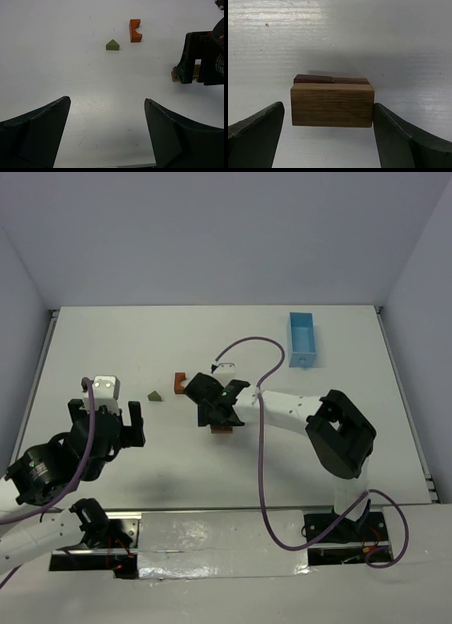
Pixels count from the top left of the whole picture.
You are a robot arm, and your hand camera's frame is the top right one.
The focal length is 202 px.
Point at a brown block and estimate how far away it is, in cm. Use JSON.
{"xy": [332, 105], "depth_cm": 14.4}
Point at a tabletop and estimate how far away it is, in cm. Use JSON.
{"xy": [243, 22], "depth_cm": 17.2}
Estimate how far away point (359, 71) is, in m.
0.18
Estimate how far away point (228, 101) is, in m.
0.19
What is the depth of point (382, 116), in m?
0.12
